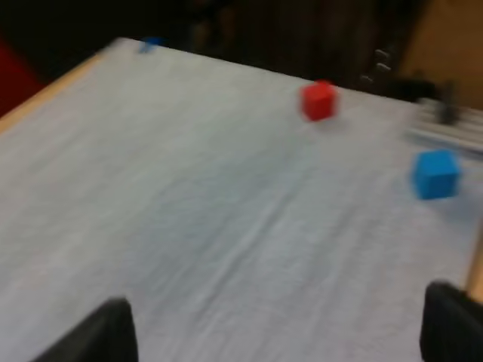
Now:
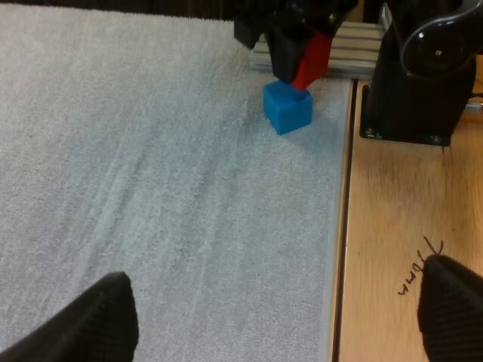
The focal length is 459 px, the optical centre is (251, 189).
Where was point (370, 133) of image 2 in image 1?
out of view
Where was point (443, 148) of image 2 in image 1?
out of view
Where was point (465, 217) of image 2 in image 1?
out of view
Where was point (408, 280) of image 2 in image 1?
out of view
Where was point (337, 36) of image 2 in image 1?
out of view
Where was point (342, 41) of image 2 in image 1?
out of view
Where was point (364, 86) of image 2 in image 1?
out of view
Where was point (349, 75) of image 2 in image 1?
out of view
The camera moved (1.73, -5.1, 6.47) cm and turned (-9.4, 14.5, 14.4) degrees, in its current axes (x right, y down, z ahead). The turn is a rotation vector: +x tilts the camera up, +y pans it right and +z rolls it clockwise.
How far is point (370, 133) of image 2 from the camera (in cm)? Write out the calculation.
In image 1: out of view, so can't triangulate
Estimated depth ≈ 49.7 cm
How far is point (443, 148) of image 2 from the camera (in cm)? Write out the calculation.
In image 1: out of view, so can't triangulate
Estimated depth ≈ 48.2 cm
